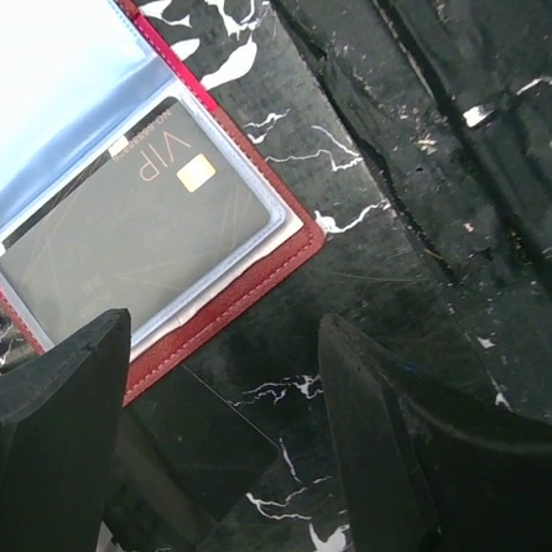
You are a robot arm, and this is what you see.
<question>Which way, left or right, should the card holder seen at (136, 93) be pushed, as seen from the camera, to bring it to the middle of the picture?
a: right
b: left</question>
<answer>a</answer>
<question>Which side should I shove the card holder seen at (136, 93) from, right or left, so it slides out of the frame across the more distant side edge?
a: right
b: left</question>
<answer>b</answer>
